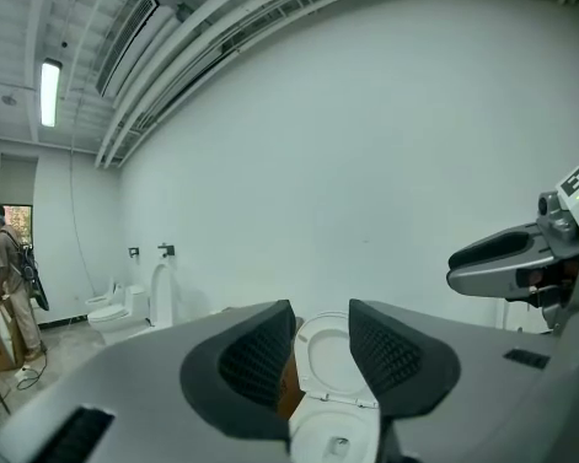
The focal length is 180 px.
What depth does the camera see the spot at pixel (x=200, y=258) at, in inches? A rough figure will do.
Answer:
About 55 inches.
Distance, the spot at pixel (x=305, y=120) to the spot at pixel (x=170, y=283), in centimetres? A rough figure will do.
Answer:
143 centimetres
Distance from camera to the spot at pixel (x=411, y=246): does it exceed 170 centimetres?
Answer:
No
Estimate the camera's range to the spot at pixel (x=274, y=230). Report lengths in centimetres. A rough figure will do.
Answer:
Around 102 centimetres.
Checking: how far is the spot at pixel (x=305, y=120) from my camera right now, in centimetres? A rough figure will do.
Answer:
88 centimetres from the camera.
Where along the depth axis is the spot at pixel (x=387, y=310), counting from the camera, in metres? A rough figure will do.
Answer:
0.09 metres, roughly.
